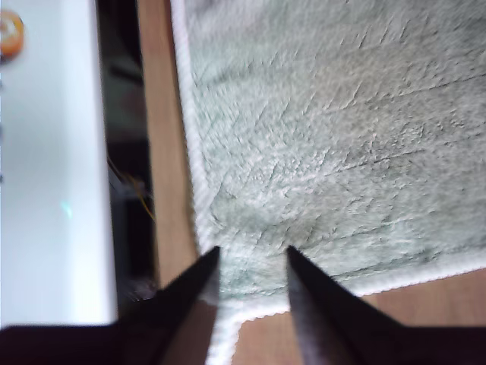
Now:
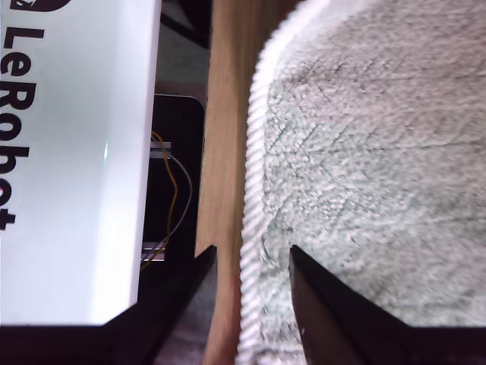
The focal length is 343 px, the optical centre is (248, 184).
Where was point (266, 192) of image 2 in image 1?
[208, 171]
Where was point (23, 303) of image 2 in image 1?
[16, 302]
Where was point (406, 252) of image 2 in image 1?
[330, 197]
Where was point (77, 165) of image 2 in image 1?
[47, 180]
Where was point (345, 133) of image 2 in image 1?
[264, 114]
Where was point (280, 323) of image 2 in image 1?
[238, 272]
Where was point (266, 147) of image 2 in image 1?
[201, 135]
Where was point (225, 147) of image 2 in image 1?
[169, 143]
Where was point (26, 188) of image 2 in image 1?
[6, 206]
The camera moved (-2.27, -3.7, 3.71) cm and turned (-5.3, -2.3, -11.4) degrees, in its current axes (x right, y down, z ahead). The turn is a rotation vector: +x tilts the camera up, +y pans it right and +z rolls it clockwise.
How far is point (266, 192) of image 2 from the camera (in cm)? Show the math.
Same point in image 1: (208, 171)
Lens distortion: small
With the camera's turn undone = (208, 171) rotated by (5.3, 2.3, 11.4) degrees = (228, 133)
Shift in y = 133 - 192 = -59 px
Pixels from centre = 133 - 184 = -51 px
Depth = (focal length * move down - pixels from centre * move ahead) / shift = (343 * (-3.7) - (-51) * 3.71) / (-59) = (-1269.1 - (-189.21)) / (-59) = -1079.89 / (-59) = 18.3 cm
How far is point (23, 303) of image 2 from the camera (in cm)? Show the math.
Same point in image 1: (16, 302)
Lens distortion: small
With the camera's turn undone = (16, 302) rotated by (5.3, 2.3, 11.4) degrees = (25, 221)
Shift in y = 221 - 303 = -82 px
Pixels from centre = 221 - 184 = 37 px
Depth = (focal length * move down - pixels from centre * move ahead) / shift = (343 * (-3.7) - 37 * 3.71) / (-82) = (-1269.1 - 137.27) / (-82) = -1406.37 / (-82) = 17.2 cm
